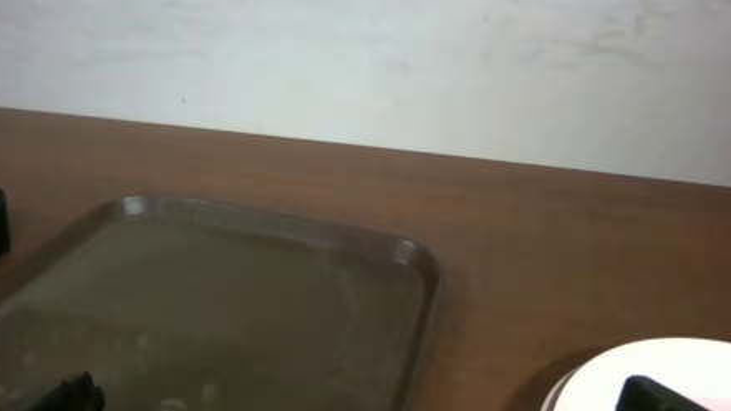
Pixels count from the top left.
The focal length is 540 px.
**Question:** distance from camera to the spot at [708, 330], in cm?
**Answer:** It's roughly 38.4 cm from the lens.

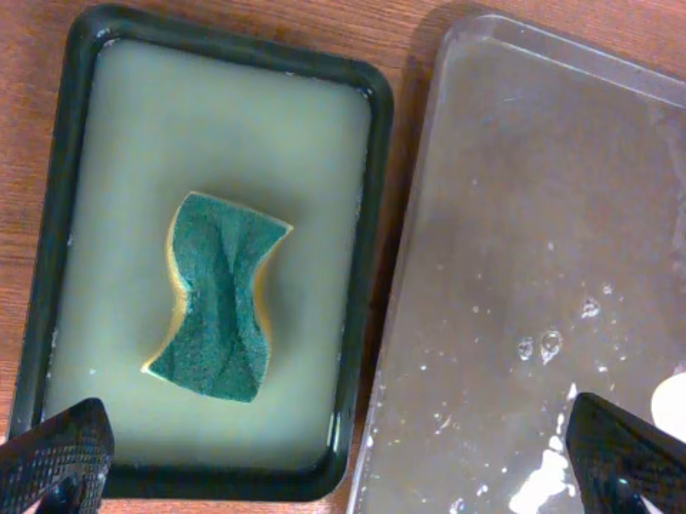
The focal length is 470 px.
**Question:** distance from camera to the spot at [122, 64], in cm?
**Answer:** It's roughly 29.2 cm from the lens.

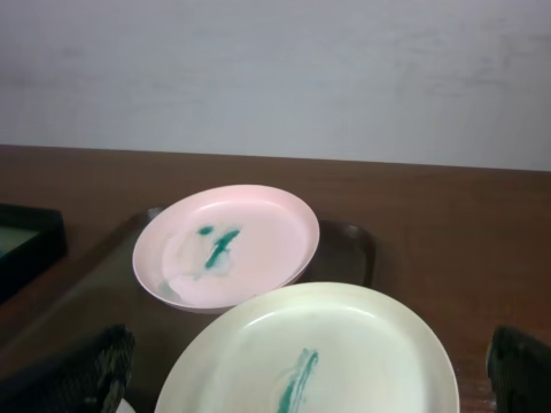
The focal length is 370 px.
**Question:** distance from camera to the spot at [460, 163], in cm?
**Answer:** It's roughly 58.3 cm from the lens.

